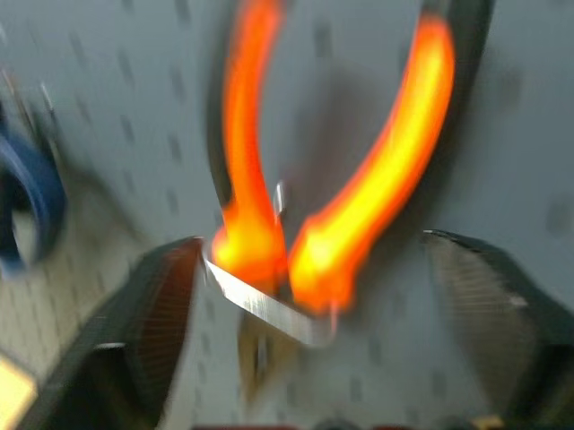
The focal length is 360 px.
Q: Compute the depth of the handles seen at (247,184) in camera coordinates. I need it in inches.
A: The depth is 3.8 in.
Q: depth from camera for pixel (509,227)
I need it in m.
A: 0.102 m, roughly.
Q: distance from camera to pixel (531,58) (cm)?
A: Somewhere near 8.5 cm.
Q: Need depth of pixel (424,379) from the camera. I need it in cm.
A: The camera is 13.0 cm from pixel (424,379).
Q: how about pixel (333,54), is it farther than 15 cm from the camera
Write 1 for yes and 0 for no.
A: 0
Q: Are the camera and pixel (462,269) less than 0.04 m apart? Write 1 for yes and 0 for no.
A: 0
